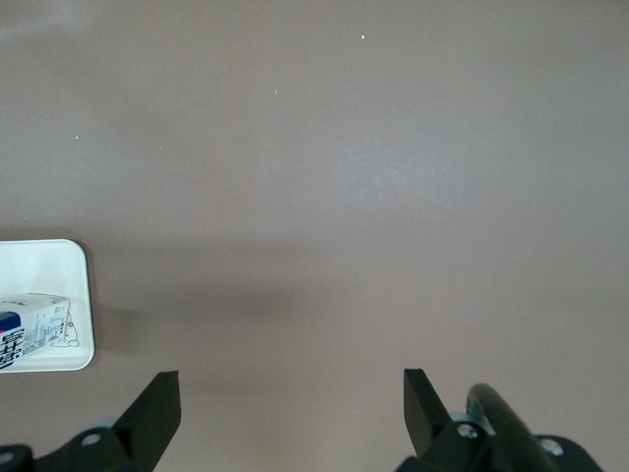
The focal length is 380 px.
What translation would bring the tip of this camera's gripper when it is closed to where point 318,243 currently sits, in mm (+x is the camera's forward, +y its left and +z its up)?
(448, -14, 50)

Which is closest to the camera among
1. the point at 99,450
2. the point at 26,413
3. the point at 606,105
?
the point at 99,450

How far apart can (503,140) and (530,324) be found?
30.2cm

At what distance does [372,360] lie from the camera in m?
0.630

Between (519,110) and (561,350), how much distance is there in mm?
395

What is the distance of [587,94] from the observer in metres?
0.578

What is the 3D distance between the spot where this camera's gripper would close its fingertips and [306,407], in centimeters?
52.9

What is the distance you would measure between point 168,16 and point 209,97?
0.450 ft

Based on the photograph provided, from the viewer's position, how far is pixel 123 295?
629 mm

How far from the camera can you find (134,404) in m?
0.122

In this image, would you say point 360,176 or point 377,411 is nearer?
point 360,176

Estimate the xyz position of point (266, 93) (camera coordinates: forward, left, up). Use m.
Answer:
(0.589, 0.078, 0.223)

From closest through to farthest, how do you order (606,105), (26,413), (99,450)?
(99,450) < (606,105) < (26,413)

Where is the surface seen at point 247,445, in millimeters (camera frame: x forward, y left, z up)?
(651, 120, -359)

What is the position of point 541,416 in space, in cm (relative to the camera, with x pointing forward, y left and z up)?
(63.4, -37.7, -30.1)

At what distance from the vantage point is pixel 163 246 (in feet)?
2.029

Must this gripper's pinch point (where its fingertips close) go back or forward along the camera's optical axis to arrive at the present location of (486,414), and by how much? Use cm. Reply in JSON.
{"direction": "back", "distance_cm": 5.2}

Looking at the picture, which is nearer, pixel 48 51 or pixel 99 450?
pixel 99 450

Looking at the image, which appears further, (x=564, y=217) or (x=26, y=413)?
(x=26, y=413)

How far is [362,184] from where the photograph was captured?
1.971 ft

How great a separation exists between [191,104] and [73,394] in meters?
0.531

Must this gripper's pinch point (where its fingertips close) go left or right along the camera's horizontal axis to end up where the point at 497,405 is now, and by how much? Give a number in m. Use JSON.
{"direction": "right", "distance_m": 0.066}

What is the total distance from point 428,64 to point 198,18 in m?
0.360

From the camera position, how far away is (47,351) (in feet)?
2.084

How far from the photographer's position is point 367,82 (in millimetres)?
584

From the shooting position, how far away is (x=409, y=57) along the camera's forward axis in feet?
1.897

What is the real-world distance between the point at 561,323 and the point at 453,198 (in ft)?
0.899
